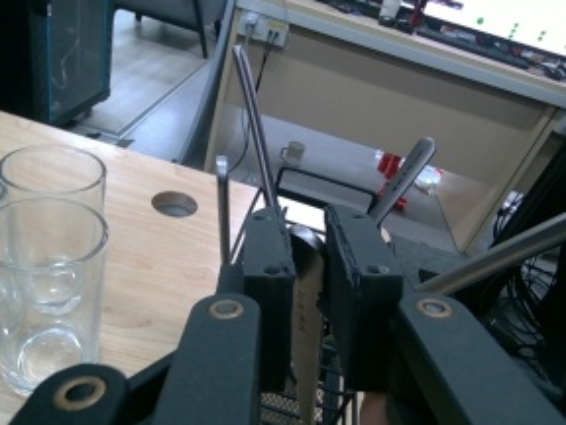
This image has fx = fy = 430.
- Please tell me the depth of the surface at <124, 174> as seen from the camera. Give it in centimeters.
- Approximately 48.2 centimeters.
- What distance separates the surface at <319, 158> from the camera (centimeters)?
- 226.4 centimeters.
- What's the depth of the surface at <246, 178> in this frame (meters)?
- Maybe 1.863 meters.
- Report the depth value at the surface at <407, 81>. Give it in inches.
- 60.4 inches or so.
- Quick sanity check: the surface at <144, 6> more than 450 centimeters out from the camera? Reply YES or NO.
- NO.
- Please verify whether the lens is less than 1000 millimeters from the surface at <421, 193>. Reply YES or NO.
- NO.
